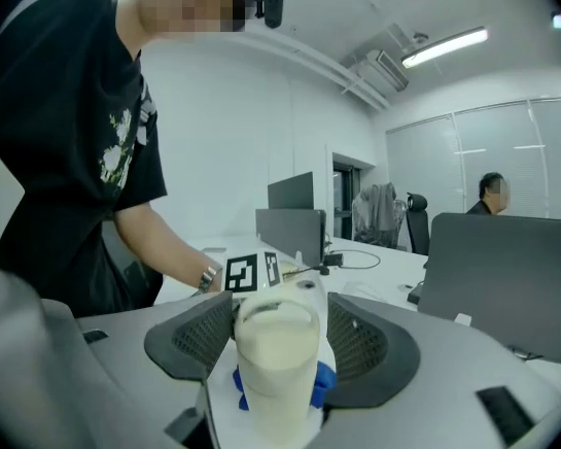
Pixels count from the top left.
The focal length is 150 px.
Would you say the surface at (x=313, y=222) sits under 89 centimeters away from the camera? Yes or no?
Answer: yes
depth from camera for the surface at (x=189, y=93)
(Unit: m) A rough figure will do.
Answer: It's about 1.09 meters away.
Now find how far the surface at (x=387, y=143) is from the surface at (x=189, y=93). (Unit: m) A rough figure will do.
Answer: Roughly 2.86 meters in a straight line.
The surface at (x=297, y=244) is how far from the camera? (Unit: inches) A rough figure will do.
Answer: Looks like 29 inches.
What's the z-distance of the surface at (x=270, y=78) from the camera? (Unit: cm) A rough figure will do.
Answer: That's 142 centimeters.
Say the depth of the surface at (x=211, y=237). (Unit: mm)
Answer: It's about 1329 millimeters away.
